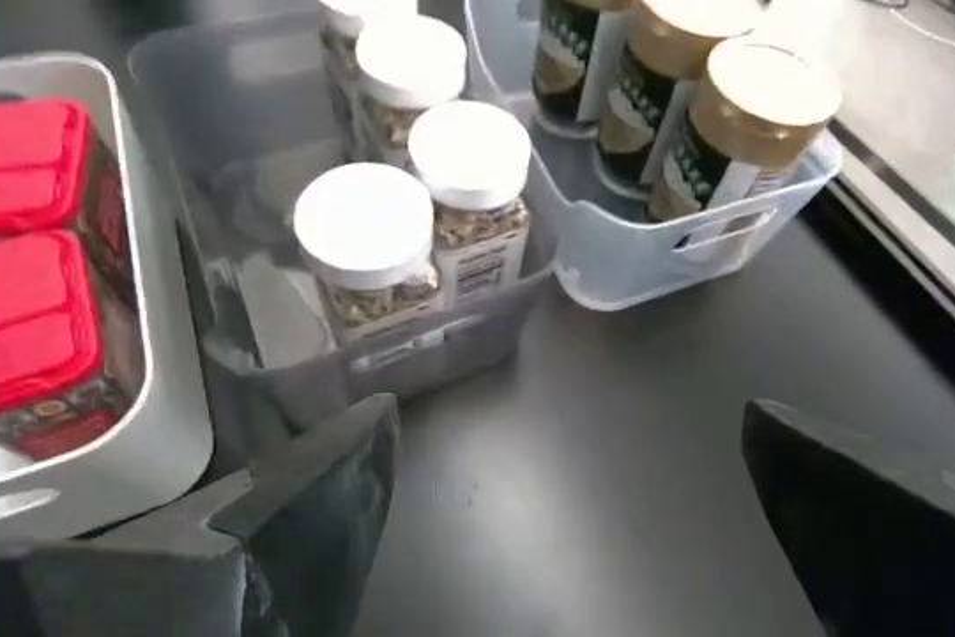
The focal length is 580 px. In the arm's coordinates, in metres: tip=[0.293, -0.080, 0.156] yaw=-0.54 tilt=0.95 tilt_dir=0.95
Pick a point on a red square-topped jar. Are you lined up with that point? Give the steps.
Red square-topped jar: at (45, 361)
Spot straight below the gripper: (504, 583)
Gap right in the image ~ -0.157 m
Gap up in the image ~ 0.047 m
Image right, in the arm's axes = (cos(yaw), sin(yaw)) = (cos(-0.54), sin(-0.54)) = (0.858, -0.514)
Image up, in the arm's axes = (-sin(yaw), cos(yaw)) = (0.514, 0.858)
Move = gap right * image right + gap up * image up = -0.157 * (0.858, -0.514) + 0.047 * (0.514, 0.858) = (-0.111, 0.121) m
New position = tip + move = (0.293, -0.080) + (-0.111, 0.121) = (0.182, 0.041) m
Distance to move = sqrt((-0.111)**2 + 0.121**2) = 0.164 m
Lined up (within 0.02 m)? 0.164 >= 0.02, so no
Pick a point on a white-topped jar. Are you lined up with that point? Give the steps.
White-topped jar: at (411, 52)
Spot straight below the gripper: (504, 583)
Gap right in the image ~ -0.052 m
Gap up in the image ~ 0.184 m
Image right, in the arm's axes = (cos(yaw), sin(yaw)) = (cos(-0.54), sin(-0.54)) = (0.858, -0.514)
Image up, in the arm's axes = (-sin(yaw), cos(yaw)) = (0.514, 0.858)
Move = gap right * image right + gap up * image up = -0.052 * (0.858, -0.514) + 0.184 * (0.514, 0.858) = (0.050, 0.185) m
New position = tip + move = (0.293, -0.080) + (0.050, 0.185) = (0.343, 0.105) m
Distance to move = sqrt(0.050**2 + 0.185**2) = 0.192 m
Lined up (within 0.02 m)? 0.192 >= 0.02, so no
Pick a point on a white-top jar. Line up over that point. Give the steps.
White-top jar: at (363, 206)
Spot straight below the gripper: (504, 583)
Gap right in the image ~ -0.059 m
Gap up in the image ~ 0.097 m
Image right, in the arm's axes = (cos(yaw), sin(yaw)) = (cos(-0.54), sin(-0.54)) = (0.858, -0.514)
Image up, in the arm's axes = (-sin(yaw), cos(yaw)) = (0.514, 0.858)
Move = gap right * image right + gap up * image up = -0.059 * (0.858, -0.514) + 0.097 * (0.514, 0.858) = (-0.001, 0.114) m
New position = tip + move = (0.293, -0.080) + (-0.001, 0.114) = (0.292, 0.034) m
Distance to move = sqrt((-0.001)**2 + 0.114**2) = 0.114 m
Lined up to begin with (within 0.02 m)? 0.114 >= 0.02, so no
